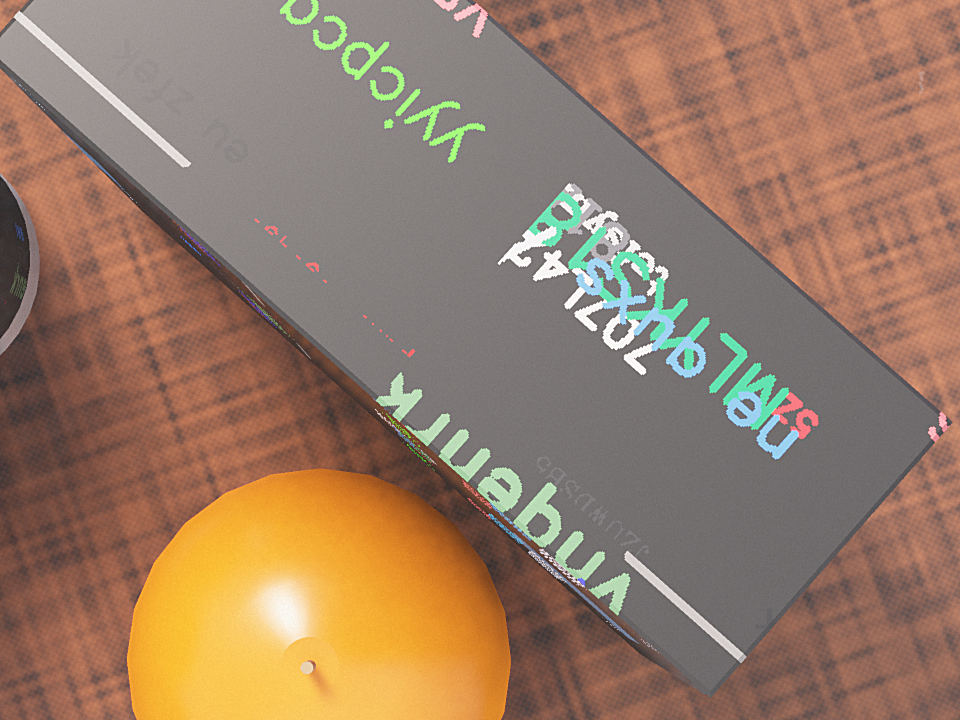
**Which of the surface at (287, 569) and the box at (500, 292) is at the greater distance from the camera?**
surface at (287, 569)

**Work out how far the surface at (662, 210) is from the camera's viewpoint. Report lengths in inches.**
18.4

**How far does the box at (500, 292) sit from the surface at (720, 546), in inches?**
2.1

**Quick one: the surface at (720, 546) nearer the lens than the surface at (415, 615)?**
yes

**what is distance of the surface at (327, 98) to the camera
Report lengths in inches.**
18.4

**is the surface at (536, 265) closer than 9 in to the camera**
no

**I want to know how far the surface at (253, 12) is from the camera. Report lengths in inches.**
18.5

